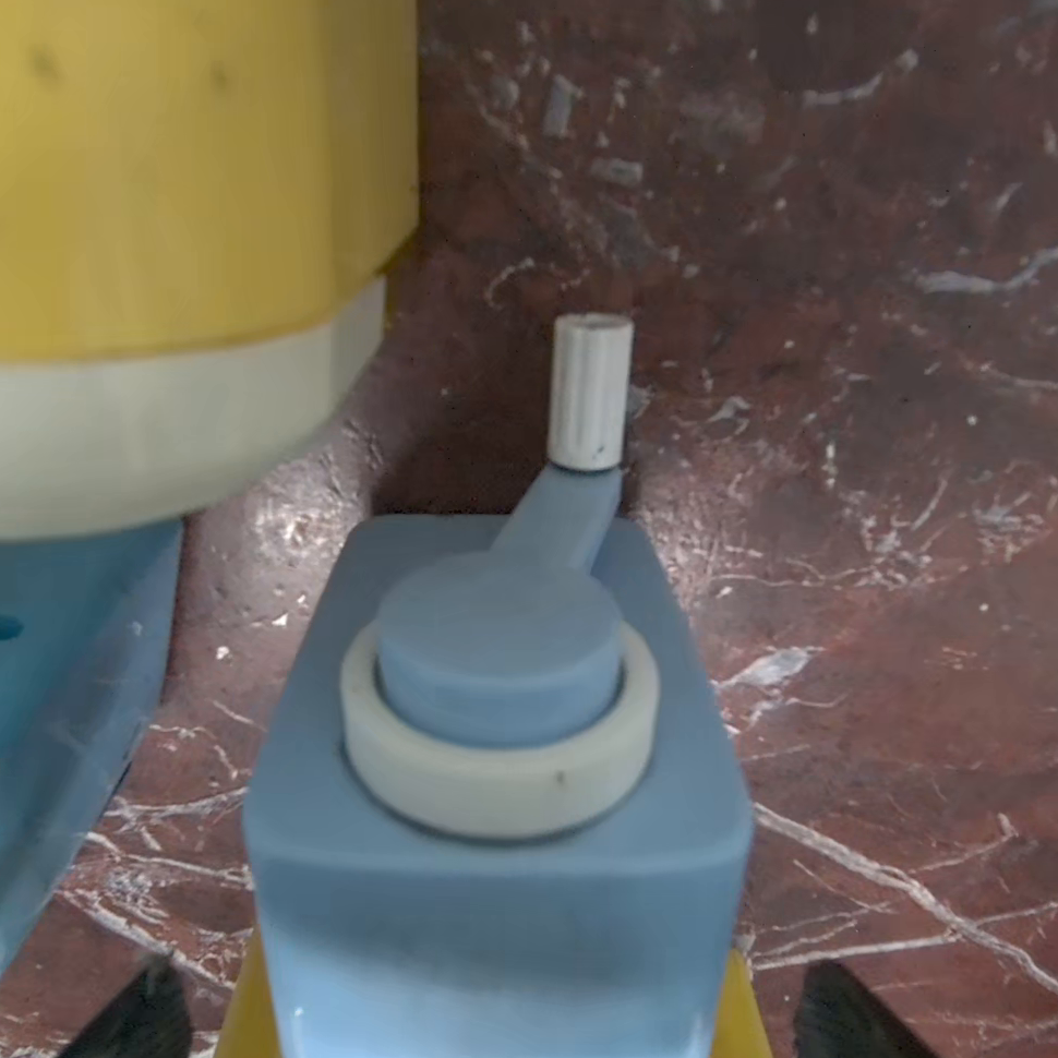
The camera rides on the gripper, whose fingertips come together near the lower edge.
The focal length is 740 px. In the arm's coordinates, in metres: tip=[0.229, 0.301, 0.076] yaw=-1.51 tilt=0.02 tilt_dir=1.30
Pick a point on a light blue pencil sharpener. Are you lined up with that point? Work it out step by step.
Light blue pencil sharpener: pixel (500, 842)
Spot straight below the gripper: (492, 1001)
Gap right in the picture ≈ 0.001 m
Gap up in the picture ≈ 0.034 m
Picture right, in the arm's axes = (cos(yaw), sin(yaw)) = (cos(-1.51), sin(-1.51)) = (0.061, -0.998)
Picture up, in the arm's axes = (-sin(yaw), cos(yaw)) = (0.998, 0.061)
Move = gap right × picture right + gap up × picture up = 0.001 × (0.061, -0.998) + 0.034 × (0.998, 0.061) = (0.034, 0.001) m
Target = tip + move = (0.229, 0.301) + (0.034, 0.001) = (0.263, 0.302) m
Distance to move = √(0.034² + 0.001²) = 0.034 m
Lined up (within 0.02 m)? 0.034 ≥ 0.02, so no
